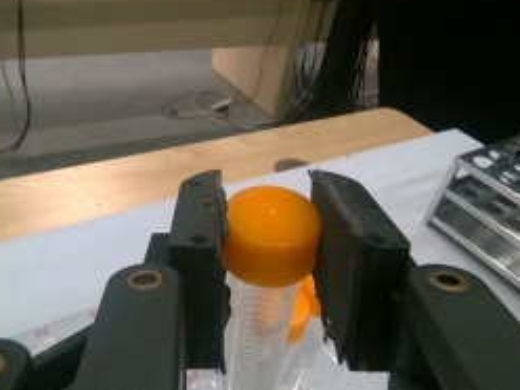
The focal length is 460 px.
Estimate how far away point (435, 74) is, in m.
1.294
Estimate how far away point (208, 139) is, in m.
1.832
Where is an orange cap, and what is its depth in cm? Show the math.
Location: (271, 217)
Edges: (269, 286), (275, 188)
Size in pixels = sqrt((275 - 269)^2 + (286 - 188)^2) = 98 px
Real size ≈ 2.2 cm
Distance from the camera = focal length * real size / size in pixels = 460 * 2.2 / 98 = 10.3 cm
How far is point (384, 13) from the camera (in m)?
1.420
